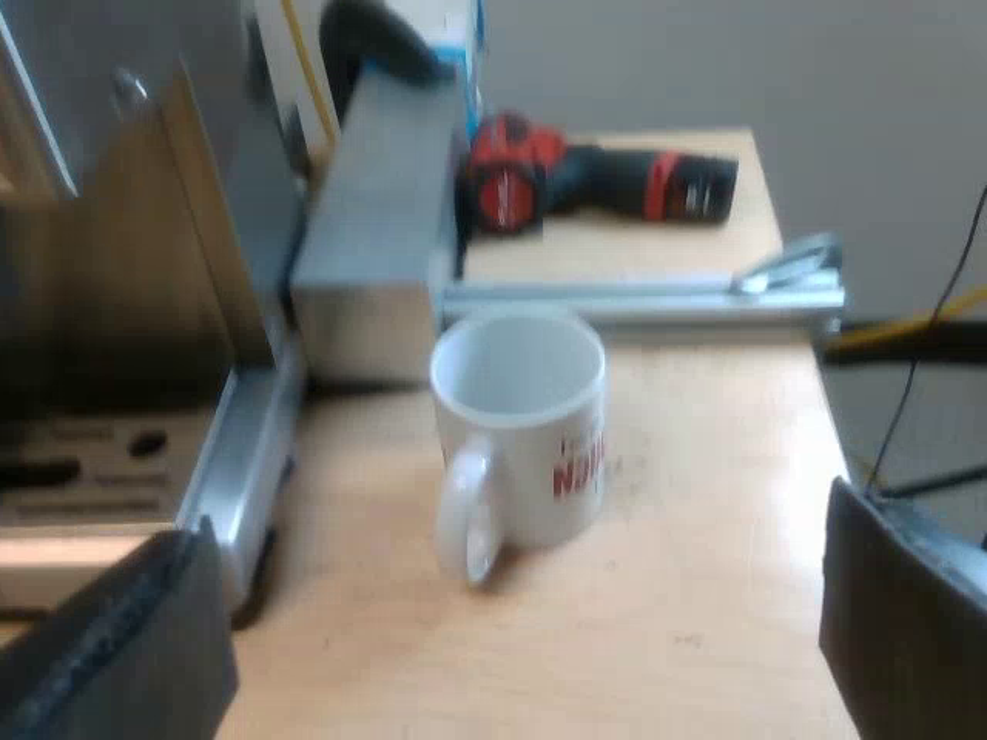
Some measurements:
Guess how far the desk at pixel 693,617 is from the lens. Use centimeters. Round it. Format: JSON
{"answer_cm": 43}

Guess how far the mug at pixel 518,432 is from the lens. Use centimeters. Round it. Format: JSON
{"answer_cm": 40}

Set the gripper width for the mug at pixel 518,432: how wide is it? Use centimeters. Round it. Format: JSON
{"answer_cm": 8}

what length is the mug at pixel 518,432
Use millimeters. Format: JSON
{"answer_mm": 116}

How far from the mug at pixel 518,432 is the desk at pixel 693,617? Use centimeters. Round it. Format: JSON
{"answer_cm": 12}

